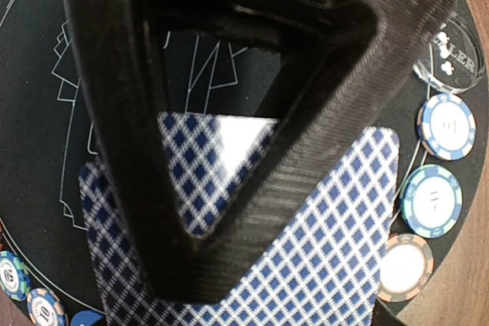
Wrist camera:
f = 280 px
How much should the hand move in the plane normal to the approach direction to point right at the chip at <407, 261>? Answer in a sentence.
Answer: Move the gripper 85 mm to the right and 27 mm down.
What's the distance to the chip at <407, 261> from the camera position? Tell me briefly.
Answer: It's about 128 mm away.
